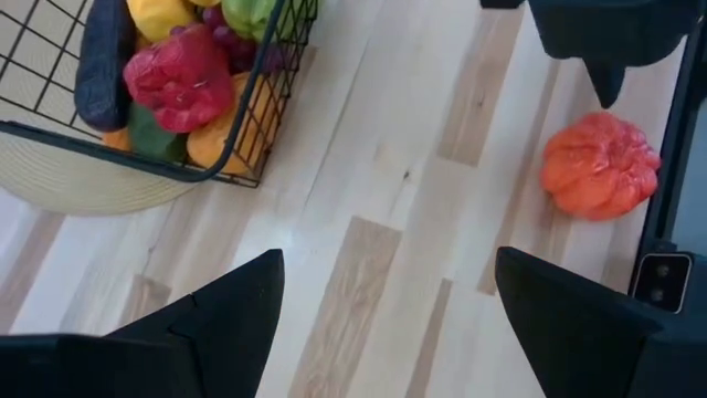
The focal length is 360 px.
The orange-red fruit at (x=602, y=160) won't move. To reach it, does the red pepper at (x=175, y=73) go up or down in the image?
down
To get the red pepper at (x=175, y=73) over to the orange-red fruit at (x=602, y=160), would it have to go right or left in the image?
right
In the direction the gripper is pointing, would moving 4 inches leave the fingertips short of the red pepper at (x=175, y=73)? Reply YES or NO.
YES.
